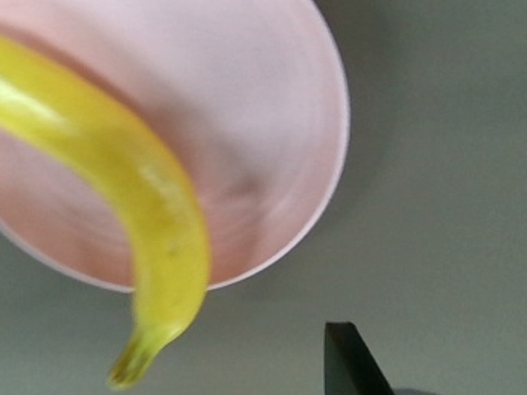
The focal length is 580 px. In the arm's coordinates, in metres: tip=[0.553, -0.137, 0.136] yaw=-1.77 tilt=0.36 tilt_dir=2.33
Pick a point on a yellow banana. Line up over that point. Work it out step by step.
Yellow banana: at (24, 92)
Where the gripper would land: (224, 138)
Offset right in the picture ~ -0.080 m
Offset up in the picture ~ 0.035 m
Picture right, in the arm's axes = (cos(yaw), sin(yaw)) = (cos(-1.77), sin(-1.77)) = (-0.198, -0.980)
Picture up, in the arm's axes = (-sin(yaw), cos(yaw)) = (0.980, -0.198)
Move = offset right * picture right + offset up * picture up = -0.080 * (-0.198, -0.980) + 0.035 * (0.980, -0.198) = (0.050, 0.071) m
Goal = tip + move = (0.553, -0.137) + (0.050, 0.071) = (0.603, -0.066) m
Length of the move = sqrt(0.050**2 + 0.071**2) = 0.087 m
Lined up to begin with (within 0.02 m)? 0.087 >= 0.02, so no
